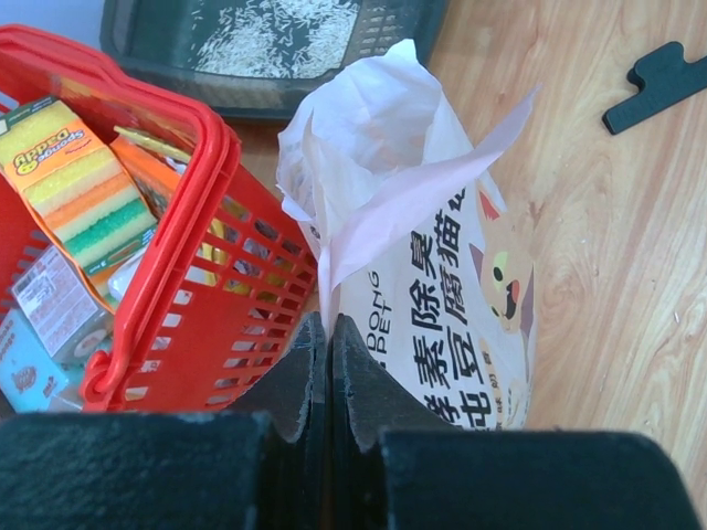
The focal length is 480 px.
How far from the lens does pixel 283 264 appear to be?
1.262 feet

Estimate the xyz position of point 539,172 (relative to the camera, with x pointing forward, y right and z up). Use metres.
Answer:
(0.414, 0.158, 0.079)

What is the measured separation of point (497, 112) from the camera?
43.5 cm

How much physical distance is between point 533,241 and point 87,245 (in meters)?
0.362

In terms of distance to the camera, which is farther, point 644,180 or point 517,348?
point 644,180

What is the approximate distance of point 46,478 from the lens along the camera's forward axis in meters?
0.030

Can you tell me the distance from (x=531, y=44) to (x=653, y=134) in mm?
131

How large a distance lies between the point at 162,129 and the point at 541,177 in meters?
0.303

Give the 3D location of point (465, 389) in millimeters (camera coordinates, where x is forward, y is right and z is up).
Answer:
(224, 52, -58)

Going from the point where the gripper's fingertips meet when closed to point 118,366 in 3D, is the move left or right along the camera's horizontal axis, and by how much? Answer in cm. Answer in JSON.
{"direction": "left", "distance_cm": 10.9}

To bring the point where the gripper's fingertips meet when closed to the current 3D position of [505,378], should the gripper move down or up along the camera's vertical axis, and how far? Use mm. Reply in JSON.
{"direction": "down", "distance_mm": 44}

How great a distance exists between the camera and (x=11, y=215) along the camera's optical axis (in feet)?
1.452

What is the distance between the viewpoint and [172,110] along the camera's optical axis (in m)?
0.248

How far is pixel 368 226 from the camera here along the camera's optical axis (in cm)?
15.7

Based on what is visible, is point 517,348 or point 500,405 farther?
point 517,348

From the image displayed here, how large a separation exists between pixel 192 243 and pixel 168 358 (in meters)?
0.086

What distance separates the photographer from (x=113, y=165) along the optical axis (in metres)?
0.365

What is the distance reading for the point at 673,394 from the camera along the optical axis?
1.160 feet

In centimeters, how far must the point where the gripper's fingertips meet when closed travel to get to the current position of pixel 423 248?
9.1

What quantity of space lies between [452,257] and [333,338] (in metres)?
0.142

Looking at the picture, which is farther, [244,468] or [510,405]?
[510,405]

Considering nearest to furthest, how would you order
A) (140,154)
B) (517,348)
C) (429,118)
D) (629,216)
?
1. (429,118)
2. (517,348)
3. (140,154)
4. (629,216)

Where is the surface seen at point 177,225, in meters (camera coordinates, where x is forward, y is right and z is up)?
(0.234, -0.088, 0.020)

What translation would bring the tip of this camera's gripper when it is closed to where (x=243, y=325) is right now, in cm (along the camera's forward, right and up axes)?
(21.6, -7.8, -2.7)

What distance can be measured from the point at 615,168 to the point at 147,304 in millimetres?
366

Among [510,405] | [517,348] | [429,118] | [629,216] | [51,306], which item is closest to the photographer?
[429,118]

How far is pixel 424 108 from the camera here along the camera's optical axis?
0.231 metres
